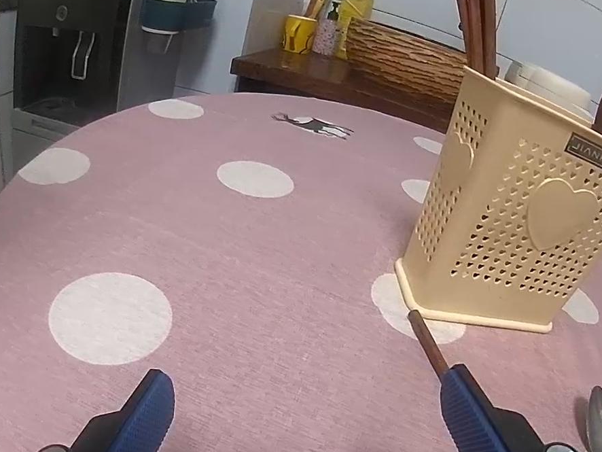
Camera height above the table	16.8 cm
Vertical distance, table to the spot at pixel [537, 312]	1.7 cm
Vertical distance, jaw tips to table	6.5 cm
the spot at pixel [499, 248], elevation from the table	6.3 cm
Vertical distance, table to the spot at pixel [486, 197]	9.4 cm
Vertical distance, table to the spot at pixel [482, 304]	1.7 cm
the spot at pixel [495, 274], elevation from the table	4.3 cm
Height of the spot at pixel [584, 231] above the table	9.2 cm
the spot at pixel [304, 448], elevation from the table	0.0 cm
